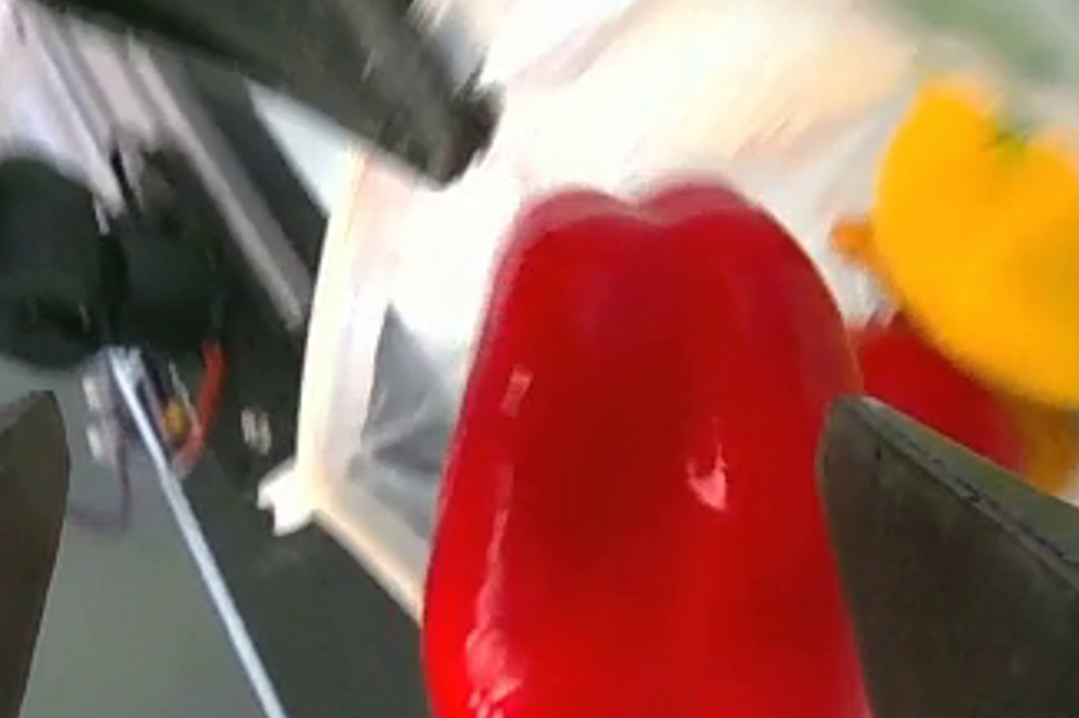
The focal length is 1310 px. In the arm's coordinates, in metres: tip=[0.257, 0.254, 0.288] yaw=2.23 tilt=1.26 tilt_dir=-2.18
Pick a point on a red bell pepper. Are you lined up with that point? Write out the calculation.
Red bell pepper: pixel (633, 613)
Going straight down, the gripper lands at: (716, 444)
Gap right in the picture ≈ -0.011 m
Gap up in the picture ≈ -0.024 m
Picture right, in the arm's axes = (cos(yaw), sin(yaw)) = (cos(2.23), sin(2.23)) = (-0.612, 0.790)
Picture up, in the arm's axes = (-sin(yaw), cos(yaw)) = (-0.790, -0.612)
Move = gap right × picture right + gap up × picture up = -0.011 × (-0.612, 0.790) + (-0.024) × (-0.790, -0.612) = (0.026, 0.006) m
New position = tip + move = (0.257, 0.254) + (0.026, 0.006) = (0.283, 0.260) m
Distance to move = √(0.026² + 0.006²) = 0.027 m
Lined up (within 0.02 m)? 0.027 ≥ 0.02, so no
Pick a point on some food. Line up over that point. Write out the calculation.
Food: pixel (994, 249)
Going straight down, the gripper lands at: (716, 444)
Gap right in the picture ≈ -0.007 m, ignoring height (the point only appears right of the landing spot because of the viewpoint)
Gap up in the picture ≈ 0.058 m
Picture right, in the arm's axes = (cos(yaw), sin(yaw)) = (cos(2.23), sin(2.23)) = (-0.612, 0.790)
Picture up, in the arm's axes = (-sin(yaw), cos(yaw)) = (-0.790, -0.612)
Move = gap right × picture right + gap up × picture up = -0.007 × (-0.612, 0.790) + 0.058 × (-0.790, -0.612) = (-0.042, -0.041) m
New position = tip + move = (0.257, 0.254) + (-0.042, -0.041) = (0.215, 0.213) m
Distance to move = √((-0.042)² + (-0.041)²) = 0.059 m
Already lined up (within 0.02 m)? 0.059 ≥ 0.02, so no
